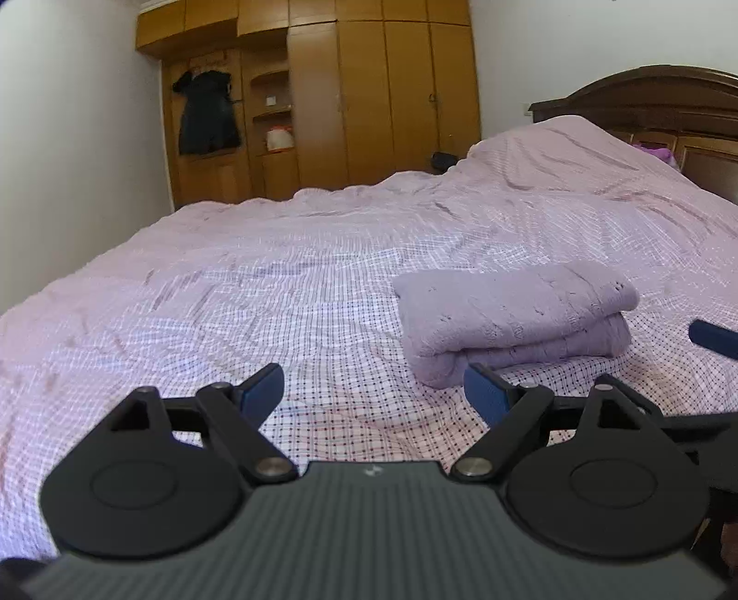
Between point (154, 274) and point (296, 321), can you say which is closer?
point (296, 321)

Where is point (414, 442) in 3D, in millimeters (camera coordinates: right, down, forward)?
(32, 109, 248)

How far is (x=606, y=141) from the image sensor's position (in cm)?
105.4

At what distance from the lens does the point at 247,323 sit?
41.2 centimetres

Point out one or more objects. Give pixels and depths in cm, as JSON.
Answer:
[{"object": "bed", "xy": [276, 286], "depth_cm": 51.6}]

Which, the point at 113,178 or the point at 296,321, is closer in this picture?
the point at 296,321

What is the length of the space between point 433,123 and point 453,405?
10.933 ft

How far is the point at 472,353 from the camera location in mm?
276

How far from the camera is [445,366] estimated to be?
0.266 m

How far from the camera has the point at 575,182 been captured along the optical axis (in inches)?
42.79

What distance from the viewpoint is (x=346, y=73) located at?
8.951ft

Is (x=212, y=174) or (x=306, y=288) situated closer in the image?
(x=306, y=288)

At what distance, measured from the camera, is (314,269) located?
1.866 ft

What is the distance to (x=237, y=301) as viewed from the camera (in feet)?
1.561

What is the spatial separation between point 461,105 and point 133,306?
3452 millimetres

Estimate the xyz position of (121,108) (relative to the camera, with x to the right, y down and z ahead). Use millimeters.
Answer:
(-2535, -1938, 2369)

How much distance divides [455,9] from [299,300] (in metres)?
3.904

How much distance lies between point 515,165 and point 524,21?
6.265 feet
